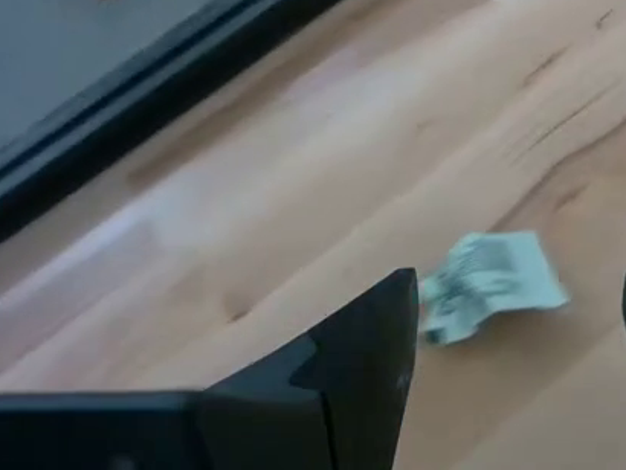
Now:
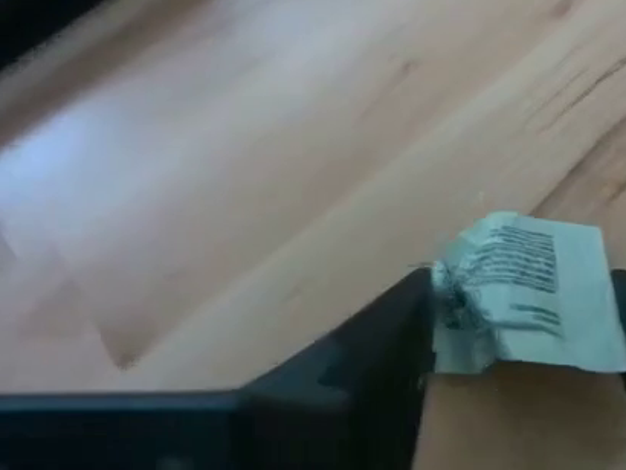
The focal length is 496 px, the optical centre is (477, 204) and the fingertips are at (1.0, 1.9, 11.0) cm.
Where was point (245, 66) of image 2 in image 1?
[315, 126]
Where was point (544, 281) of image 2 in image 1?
[505, 267]
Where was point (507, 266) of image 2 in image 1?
[480, 261]
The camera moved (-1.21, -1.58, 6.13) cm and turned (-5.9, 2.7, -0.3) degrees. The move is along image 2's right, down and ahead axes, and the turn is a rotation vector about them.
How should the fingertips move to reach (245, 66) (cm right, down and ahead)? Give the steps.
Match in image 1: (315, 126)
Lens distortion: small
With the camera's turn undone = (315, 126) rotated by (5.9, -2.7, 0.3) degrees = (285, 70)
Shift in x = 285 − 245 = 40 px
Pixels from centre = 285 − 477 = -192 px
Depth = (focal length × move right − pixels from centre × move ahead) / shift = (496 × (-1.21) − (-192) × 6.13) / 40 = (-600.16 − (-1176.96)) / 40 = 576.8 / 40 = 14.4 cm
Right of the camera = (x − centre x) × depth / focal length = (245 − 477) × 14.4 / 496 = -6.7 cm
Down from the camera = (y − centre y) × depth / focal length = (66 − 204) × 14.4 / 496 = -4.0 cm
Offset = (right, down, depth) − fingertips = (-6.7, -4.0, 14.4) − (1.0, 1.9, 11.0) = (-7.7, -5.9, 3.4) cm
Would closing now pinch that exact spot? no
